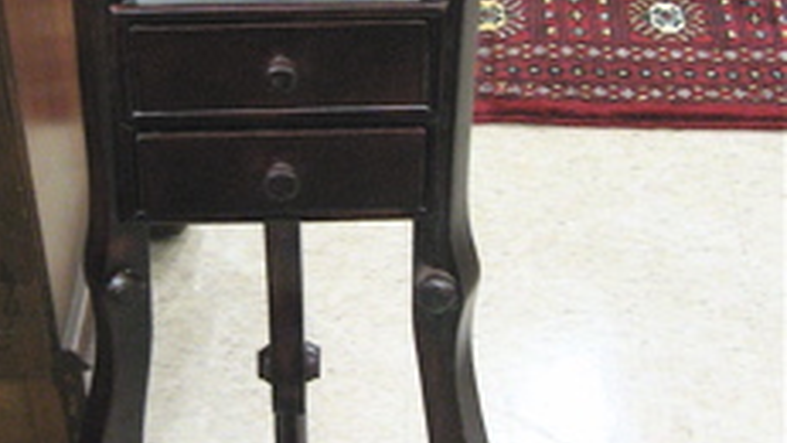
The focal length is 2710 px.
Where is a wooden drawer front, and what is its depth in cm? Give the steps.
Pixel: (277, 66)
Edges: (127, 69), (427, 63)
Size in pixels = √((427 - 127)² + (69 - 63)²) = 300 px
Real size ≈ 15.1 cm
Distance = focal length · real size / size in pixels = 2710 · 15.1 / 300 = 136.4 cm
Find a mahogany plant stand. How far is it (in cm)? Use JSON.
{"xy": [284, 69], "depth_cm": 136.3}
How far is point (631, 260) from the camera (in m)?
2.195
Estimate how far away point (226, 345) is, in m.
2.091
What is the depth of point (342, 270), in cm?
218.6
